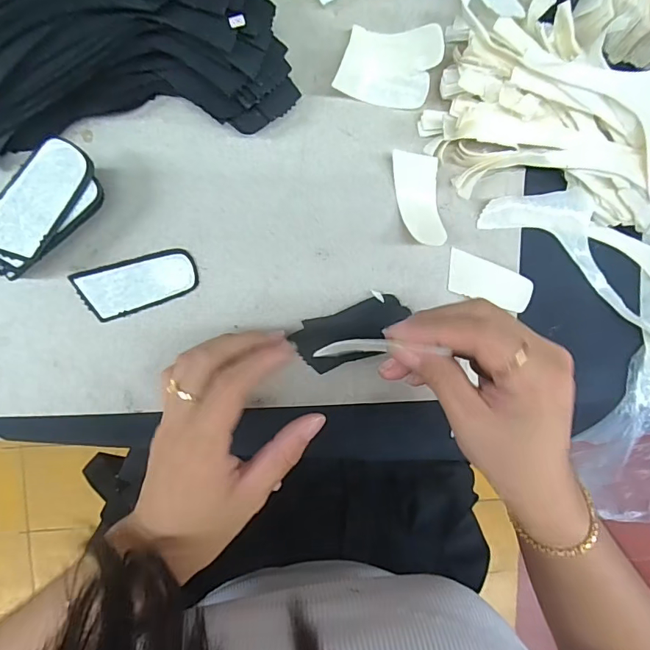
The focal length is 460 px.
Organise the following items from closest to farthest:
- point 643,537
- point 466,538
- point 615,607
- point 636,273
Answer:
1. point 615,607
2. point 636,273
3. point 466,538
4. point 643,537

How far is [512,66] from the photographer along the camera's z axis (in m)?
0.270

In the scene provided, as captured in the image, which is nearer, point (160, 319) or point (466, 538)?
point (160, 319)

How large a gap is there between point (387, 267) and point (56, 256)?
0.211 metres

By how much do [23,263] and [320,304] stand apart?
0.570 ft

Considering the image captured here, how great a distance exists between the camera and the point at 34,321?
28.6 centimetres

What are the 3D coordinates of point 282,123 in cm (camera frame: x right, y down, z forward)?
(-2.7, -12.9, 29.0)

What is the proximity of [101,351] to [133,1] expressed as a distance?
195mm

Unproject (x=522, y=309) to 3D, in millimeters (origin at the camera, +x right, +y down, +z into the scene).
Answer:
(141, -11, 324)

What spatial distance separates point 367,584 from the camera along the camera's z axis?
26.0cm

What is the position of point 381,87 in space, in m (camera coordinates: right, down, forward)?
(0.035, -0.148, 0.283)

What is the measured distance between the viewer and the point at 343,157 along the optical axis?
0.298 m

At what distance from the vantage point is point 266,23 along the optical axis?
9.58 inches

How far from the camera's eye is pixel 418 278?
0.313 m

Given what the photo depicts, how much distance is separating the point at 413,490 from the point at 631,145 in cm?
30.3

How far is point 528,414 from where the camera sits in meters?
0.209

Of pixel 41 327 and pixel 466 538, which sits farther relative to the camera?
pixel 466 538

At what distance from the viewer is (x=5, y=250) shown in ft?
0.808

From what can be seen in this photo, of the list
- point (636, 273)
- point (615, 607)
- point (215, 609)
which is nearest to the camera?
point (215, 609)

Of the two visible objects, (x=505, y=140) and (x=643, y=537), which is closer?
(x=505, y=140)

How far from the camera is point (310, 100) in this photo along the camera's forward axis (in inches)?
11.46

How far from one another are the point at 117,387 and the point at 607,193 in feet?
1.133

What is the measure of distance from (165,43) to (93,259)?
132mm
